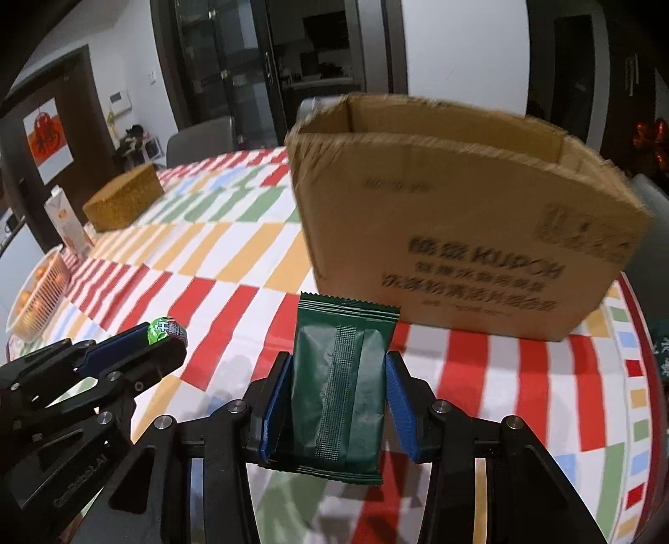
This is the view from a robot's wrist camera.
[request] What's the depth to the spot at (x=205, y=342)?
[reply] 21 cm
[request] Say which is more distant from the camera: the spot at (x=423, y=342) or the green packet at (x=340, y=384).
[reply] the spot at (x=423, y=342)
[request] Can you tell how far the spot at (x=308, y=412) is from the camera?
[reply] 10 cm
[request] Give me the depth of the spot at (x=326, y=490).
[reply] 13 cm
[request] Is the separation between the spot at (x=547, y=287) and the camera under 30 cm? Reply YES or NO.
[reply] YES
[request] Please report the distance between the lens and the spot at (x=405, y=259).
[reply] 15 cm
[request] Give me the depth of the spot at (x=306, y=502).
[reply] 12 cm
